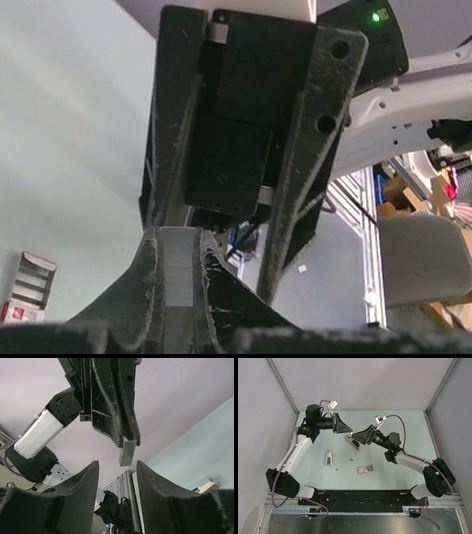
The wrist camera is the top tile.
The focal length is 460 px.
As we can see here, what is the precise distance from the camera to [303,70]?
20.2 cm

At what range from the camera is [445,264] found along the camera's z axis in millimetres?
1570

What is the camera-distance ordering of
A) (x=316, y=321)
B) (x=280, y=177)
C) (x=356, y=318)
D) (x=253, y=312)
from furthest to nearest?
1. (x=356, y=318)
2. (x=316, y=321)
3. (x=280, y=177)
4. (x=253, y=312)

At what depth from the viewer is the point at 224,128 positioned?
0.216 m

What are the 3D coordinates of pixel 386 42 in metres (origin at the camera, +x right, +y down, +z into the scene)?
(0.088, -0.080, 0.276)

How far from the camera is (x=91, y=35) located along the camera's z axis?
633 mm

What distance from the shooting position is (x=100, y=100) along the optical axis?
1.965ft

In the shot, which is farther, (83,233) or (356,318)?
(356,318)

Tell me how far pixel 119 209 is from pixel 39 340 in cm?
54.0

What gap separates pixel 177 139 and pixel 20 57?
0.435m

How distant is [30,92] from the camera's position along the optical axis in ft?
1.687

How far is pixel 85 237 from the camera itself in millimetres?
502

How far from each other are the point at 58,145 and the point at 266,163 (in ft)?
1.226

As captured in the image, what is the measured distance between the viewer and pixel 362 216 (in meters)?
1.131

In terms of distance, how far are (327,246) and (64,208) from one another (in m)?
0.591

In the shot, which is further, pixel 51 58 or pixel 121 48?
pixel 121 48

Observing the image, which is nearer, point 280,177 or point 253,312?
point 253,312

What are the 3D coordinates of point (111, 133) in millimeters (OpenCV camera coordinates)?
(-167, -59, 593)

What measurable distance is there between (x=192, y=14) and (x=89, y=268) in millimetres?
373

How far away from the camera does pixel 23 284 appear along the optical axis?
424mm

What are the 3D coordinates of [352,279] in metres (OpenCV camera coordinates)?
(0.238, 0.211, 0.974)

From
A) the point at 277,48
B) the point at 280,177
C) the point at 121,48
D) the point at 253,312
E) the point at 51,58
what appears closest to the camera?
the point at 253,312

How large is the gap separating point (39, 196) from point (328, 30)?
0.386m
